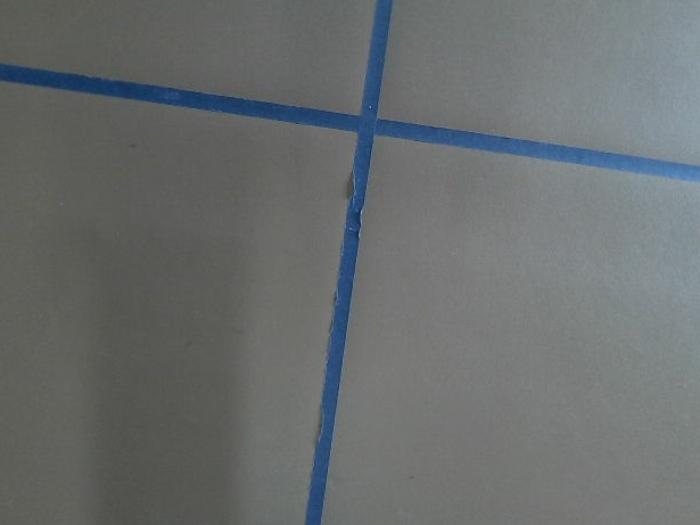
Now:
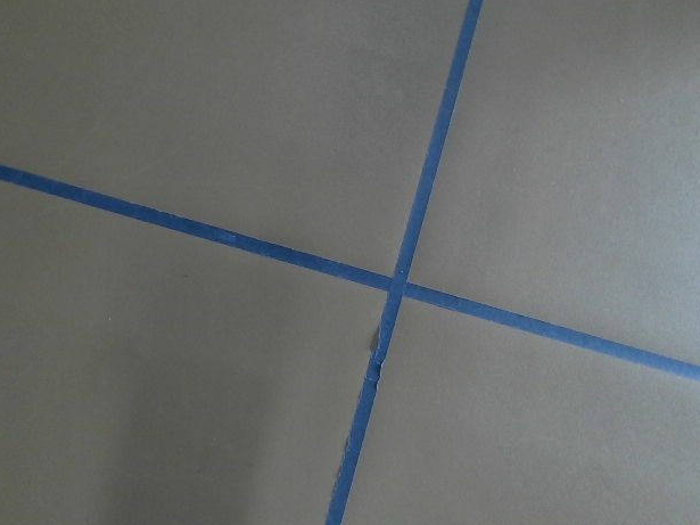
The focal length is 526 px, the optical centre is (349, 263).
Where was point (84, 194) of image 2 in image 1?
[3, 69]
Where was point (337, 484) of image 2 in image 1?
[332, 339]
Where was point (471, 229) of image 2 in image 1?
[442, 47]
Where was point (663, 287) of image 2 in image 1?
[663, 84]
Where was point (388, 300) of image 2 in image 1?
[359, 141]
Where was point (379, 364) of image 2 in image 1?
[358, 212]
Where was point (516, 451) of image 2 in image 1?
[514, 282]
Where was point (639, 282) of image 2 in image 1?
[636, 83]
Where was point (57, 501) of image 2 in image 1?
[51, 394]
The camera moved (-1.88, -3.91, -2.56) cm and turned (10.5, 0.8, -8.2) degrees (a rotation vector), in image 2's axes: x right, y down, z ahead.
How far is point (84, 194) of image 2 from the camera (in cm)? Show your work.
In image 1: (3, 69)
Lens distortion: small
Without the rotation = (3, 69) rotated by (-10.5, -0.8, 8.2) degrees = (35, 127)
Shift in y = 127 - 194 = -67 px
Pixels from centre = 127 - 263 = -136 px
Depth = (focal length · move down - pixels from centre · move ahead) / shift = (526 · (-3.91) - (-136) · (-2.56)) / (-67) = (-2056.66 - 348.16) / (-67) = -2404.82 / (-67) = 35.9 cm
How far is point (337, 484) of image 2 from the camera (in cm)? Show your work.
In image 1: (332, 339)
Lens distortion: small
Without the rotation = (332, 339) rotated by (-10.5, -0.8, 8.2) degrees = (305, 437)
Shift in y = 437 - 484 = -47 px
Pixels from centre = 437 - 263 = 174 px
Depth = (focal length · move down - pixels from centre · move ahead) / shift = (526 · (-3.91) - 174 · (-2.56)) / (-47) = (-2056.66 - (-445.44)) / (-47) = -1611.22 / (-47) = 34.3 cm
